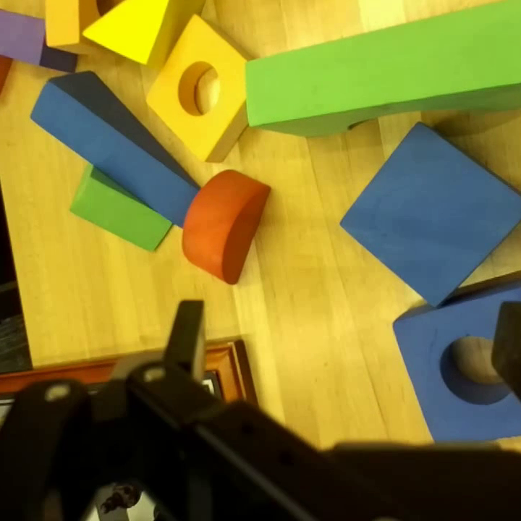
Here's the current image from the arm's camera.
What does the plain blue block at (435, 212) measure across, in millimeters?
Something like 75 millimeters.
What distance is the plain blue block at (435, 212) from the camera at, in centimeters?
29.6 centimeters.
